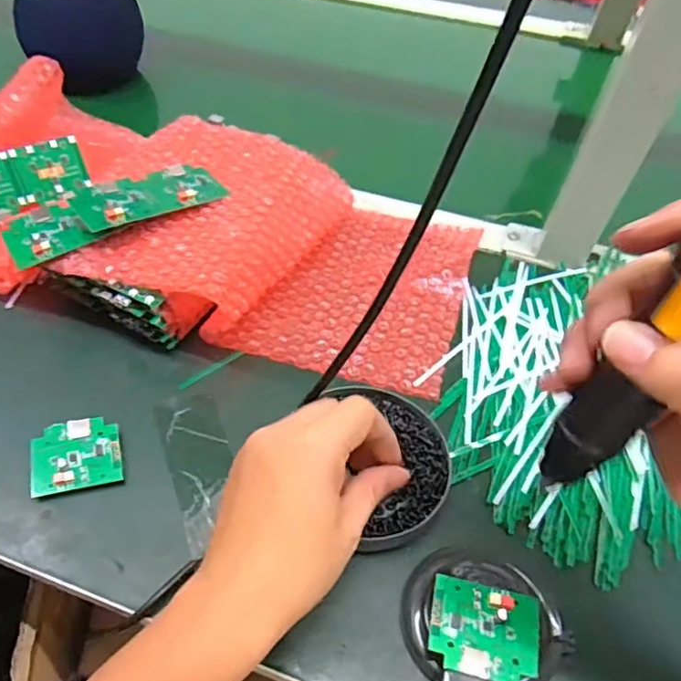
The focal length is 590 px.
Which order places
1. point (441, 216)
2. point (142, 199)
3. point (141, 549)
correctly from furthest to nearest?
point (441, 216) > point (142, 199) > point (141, 549)

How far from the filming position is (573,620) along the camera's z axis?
34.6 centimetres

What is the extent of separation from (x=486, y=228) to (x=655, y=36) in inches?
7.41

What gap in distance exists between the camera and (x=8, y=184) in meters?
0.51

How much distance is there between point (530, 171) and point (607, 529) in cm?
72.5

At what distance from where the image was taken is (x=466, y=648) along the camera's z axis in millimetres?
315

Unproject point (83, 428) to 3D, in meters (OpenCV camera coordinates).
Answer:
(-0.182, 0.062, 0.394)

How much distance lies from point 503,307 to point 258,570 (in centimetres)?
33.0

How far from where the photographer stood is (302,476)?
271 millimetres

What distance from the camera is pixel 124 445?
396 millimetres

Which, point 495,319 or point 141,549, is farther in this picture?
point 495,319

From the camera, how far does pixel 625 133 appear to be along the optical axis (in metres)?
0.47

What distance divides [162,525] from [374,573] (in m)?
0.14

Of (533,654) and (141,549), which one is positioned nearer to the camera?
(533,654)

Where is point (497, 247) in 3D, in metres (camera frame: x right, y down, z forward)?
(0.139, -0.079, 0.570)

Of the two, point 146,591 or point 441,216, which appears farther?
point 441,216

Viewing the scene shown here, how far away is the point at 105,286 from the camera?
0.43 m

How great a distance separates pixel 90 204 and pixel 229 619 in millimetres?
320

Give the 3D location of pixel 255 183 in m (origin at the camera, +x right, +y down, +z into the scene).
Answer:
(-0.071, -0.123, 0.496)

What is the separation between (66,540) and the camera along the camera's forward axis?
0.35 metres

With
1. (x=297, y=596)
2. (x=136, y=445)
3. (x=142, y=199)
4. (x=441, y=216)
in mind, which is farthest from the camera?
(x=441, y=216)

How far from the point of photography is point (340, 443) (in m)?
0.29

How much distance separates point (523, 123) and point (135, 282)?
0.74m
